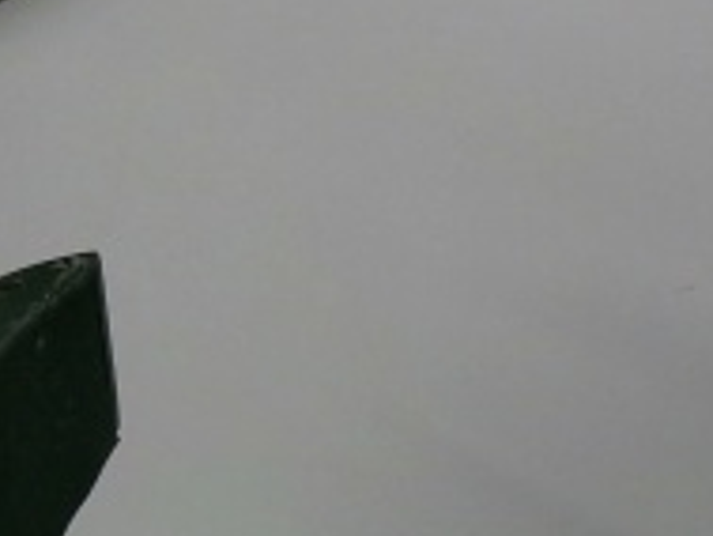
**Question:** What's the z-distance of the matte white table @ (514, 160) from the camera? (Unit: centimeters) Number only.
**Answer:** 30.7

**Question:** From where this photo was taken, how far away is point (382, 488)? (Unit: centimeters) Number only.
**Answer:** 21.8

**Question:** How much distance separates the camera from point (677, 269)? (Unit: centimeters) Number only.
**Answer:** 25.6

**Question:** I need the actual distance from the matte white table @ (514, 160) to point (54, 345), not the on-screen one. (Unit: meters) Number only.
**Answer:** 0.248

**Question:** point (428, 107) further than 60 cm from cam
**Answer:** Nope.

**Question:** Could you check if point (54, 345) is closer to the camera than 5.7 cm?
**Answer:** Nope.

